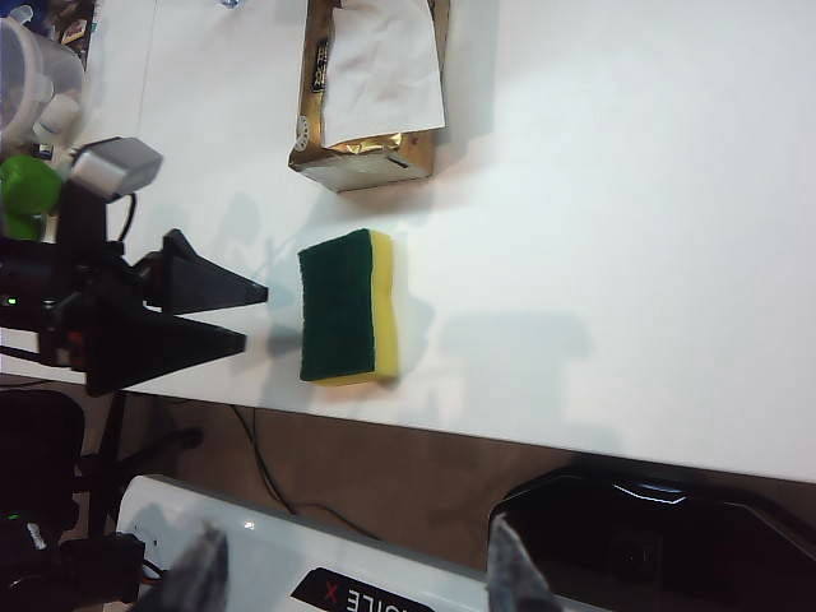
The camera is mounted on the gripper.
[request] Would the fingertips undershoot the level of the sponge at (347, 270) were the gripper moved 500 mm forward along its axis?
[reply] No.
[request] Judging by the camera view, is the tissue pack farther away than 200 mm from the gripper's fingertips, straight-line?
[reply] Yes.
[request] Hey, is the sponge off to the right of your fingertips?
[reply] No.
